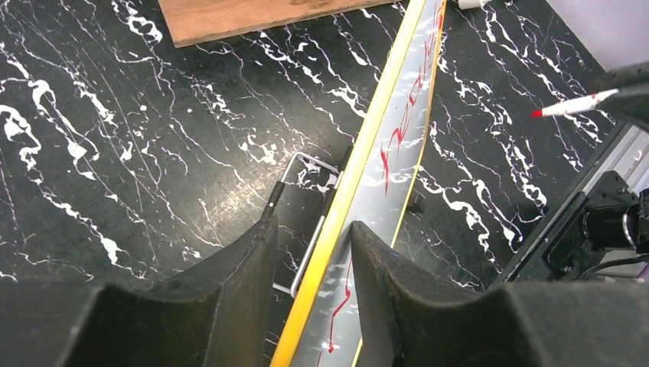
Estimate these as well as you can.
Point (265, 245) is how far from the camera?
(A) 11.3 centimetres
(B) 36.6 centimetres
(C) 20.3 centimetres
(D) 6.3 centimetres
A
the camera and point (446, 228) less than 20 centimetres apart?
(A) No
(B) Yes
A
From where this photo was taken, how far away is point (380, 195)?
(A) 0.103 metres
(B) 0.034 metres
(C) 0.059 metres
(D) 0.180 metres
D
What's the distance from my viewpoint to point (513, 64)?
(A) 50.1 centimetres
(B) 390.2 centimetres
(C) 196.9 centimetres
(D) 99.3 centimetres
A
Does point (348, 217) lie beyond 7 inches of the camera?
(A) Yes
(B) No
B
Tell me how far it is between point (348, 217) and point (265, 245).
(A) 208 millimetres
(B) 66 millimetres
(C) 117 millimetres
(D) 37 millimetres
D
